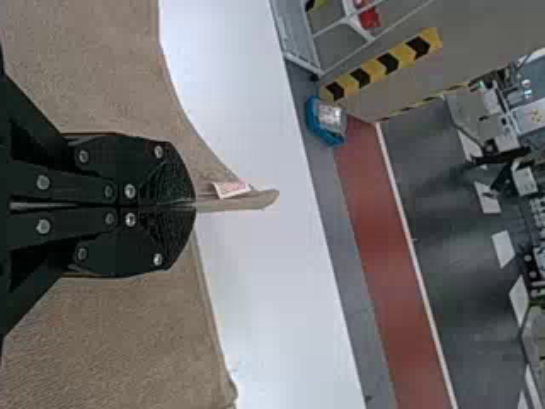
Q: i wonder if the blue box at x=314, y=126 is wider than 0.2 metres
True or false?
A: True
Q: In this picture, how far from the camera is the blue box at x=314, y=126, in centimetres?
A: About 217.8 centimetres
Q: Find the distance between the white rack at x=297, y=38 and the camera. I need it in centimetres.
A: About 223.8 centimetres
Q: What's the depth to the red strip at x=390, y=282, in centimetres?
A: About 264.0 centimetres
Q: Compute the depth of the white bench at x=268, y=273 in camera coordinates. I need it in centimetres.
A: About 39.5 centimetres
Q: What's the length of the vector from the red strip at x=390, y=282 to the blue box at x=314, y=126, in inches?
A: About 48.7 inches
